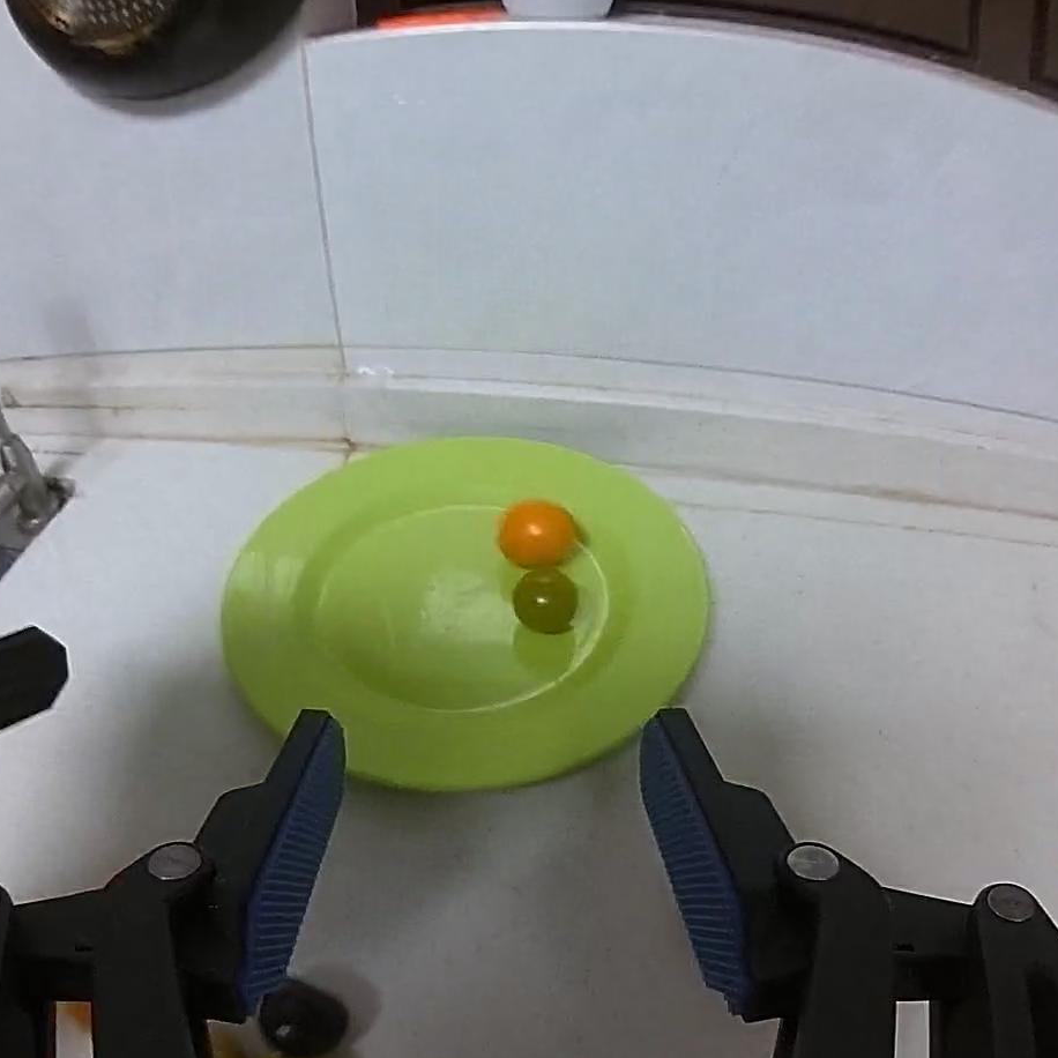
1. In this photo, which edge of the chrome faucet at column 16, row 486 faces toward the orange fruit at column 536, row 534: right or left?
Right
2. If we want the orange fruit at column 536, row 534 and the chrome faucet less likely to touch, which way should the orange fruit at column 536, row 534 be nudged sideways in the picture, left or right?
Right
